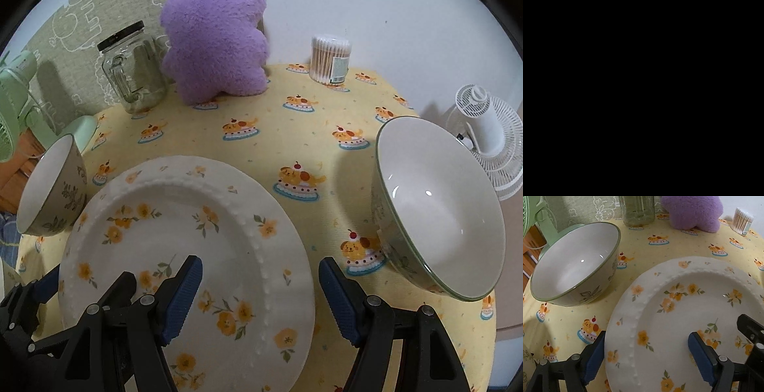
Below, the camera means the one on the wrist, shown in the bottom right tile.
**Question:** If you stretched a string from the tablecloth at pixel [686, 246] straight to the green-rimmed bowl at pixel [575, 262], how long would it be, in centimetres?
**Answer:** about 18.5 cm

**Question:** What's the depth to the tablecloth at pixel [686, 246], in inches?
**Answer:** about 7.7 in

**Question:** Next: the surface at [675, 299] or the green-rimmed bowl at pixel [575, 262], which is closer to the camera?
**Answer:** the surface at [675, 299]

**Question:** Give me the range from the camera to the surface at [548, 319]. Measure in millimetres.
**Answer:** about 149 mm

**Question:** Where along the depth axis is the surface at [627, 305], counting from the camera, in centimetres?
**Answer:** about 11.3 cm

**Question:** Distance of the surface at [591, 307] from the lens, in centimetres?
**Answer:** about 15.3 cm

